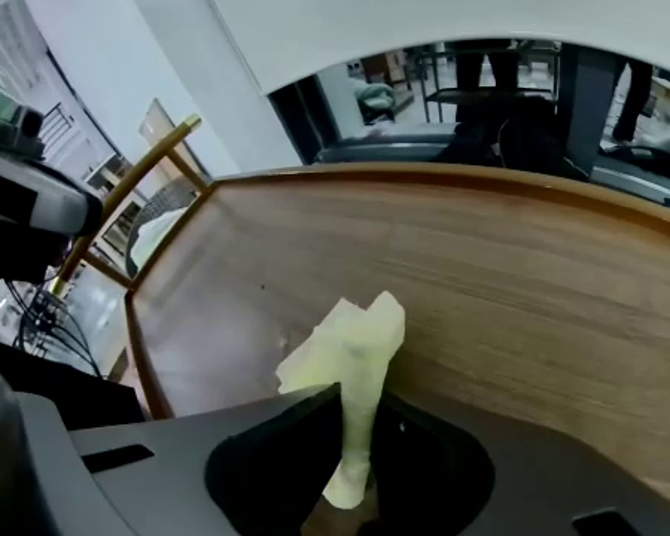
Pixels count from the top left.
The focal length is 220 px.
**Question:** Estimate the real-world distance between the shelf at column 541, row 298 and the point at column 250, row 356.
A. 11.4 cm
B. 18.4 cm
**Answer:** B

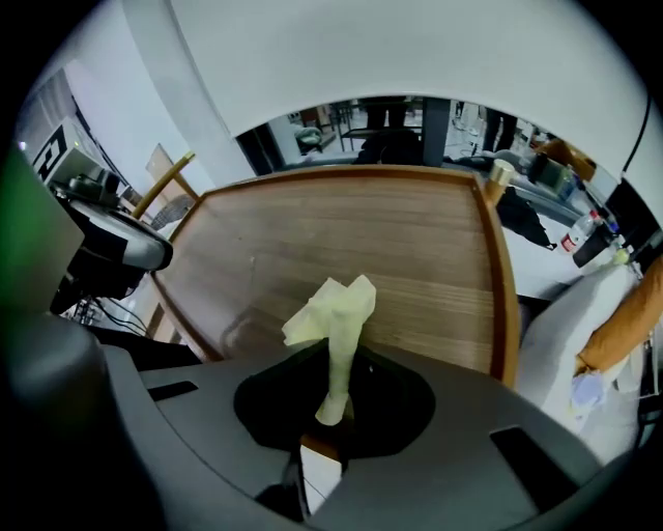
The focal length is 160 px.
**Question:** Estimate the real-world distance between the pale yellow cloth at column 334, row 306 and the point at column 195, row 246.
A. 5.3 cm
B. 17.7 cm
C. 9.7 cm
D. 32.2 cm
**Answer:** D

